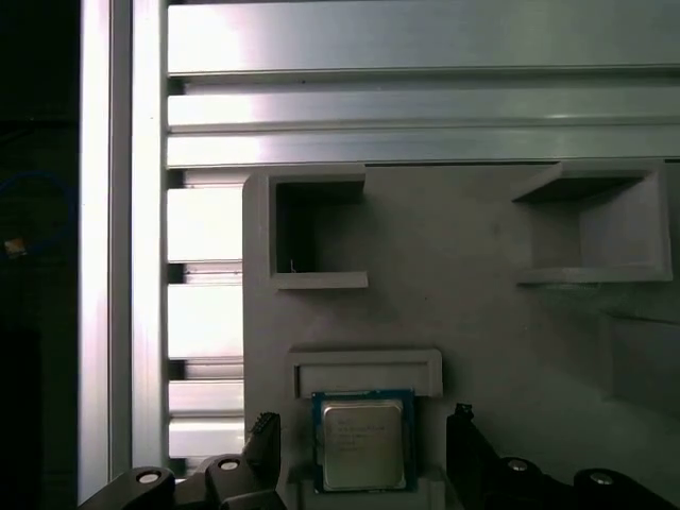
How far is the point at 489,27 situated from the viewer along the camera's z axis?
0.585 feet

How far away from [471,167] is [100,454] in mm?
193

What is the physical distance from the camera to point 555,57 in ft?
0.582

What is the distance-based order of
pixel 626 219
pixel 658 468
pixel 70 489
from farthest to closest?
pixel 70 489, pixel 658 468, pixel 626 219

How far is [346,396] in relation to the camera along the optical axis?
0.155 m

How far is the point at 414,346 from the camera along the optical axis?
0.166 m

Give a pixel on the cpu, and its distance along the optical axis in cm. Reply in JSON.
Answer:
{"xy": [361, 444], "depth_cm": 15.1}

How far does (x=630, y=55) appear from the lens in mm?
177

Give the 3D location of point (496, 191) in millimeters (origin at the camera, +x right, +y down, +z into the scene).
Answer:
(64, -28, 169)

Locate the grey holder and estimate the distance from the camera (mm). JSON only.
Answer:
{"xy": [468, 320], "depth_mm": 167}

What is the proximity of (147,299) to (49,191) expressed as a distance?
43.10 inches

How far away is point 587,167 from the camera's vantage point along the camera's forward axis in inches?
5.25

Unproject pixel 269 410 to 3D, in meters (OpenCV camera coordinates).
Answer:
(-0.027, 0.059, 0.166)

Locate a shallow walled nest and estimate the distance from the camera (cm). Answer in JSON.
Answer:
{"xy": [363, 372], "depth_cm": 15.7}

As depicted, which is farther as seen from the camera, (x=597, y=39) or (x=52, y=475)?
(x=52, y=475)

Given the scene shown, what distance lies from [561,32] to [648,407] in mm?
153

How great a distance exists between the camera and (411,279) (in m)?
0.168

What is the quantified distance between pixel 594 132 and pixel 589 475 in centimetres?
13.9

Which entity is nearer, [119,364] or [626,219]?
[626,219]

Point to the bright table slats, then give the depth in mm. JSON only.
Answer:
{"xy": [203, 299], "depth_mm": 175}

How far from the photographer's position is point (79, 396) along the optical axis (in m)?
0.173
